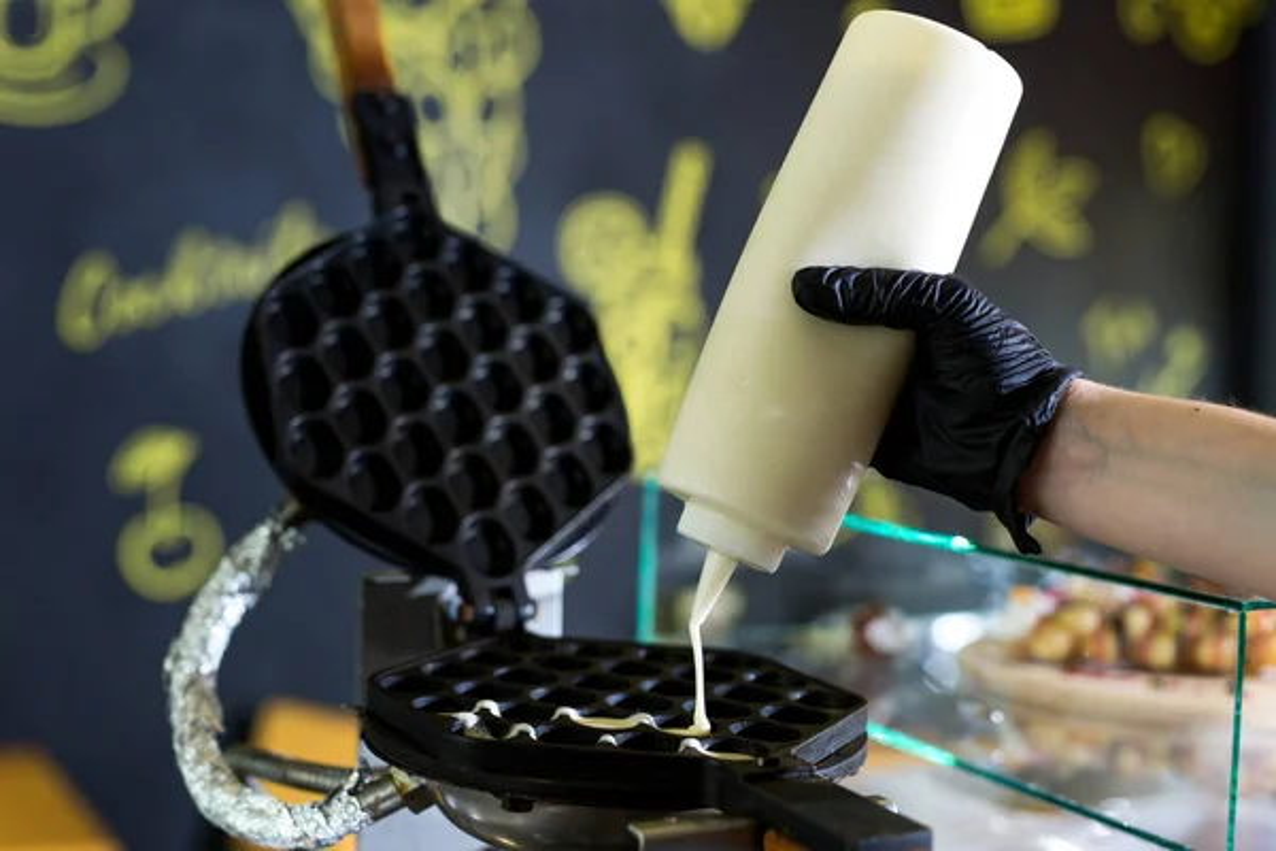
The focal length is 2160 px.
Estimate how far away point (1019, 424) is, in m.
0.89
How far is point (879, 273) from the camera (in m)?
0.85
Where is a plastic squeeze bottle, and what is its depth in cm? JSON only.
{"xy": [832, 211], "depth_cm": 86.3}
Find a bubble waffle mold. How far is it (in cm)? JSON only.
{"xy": [607, 690], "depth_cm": 90.5}
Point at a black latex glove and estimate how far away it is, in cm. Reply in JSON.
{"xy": [951, 384], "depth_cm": 88.6}
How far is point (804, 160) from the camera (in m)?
0.87
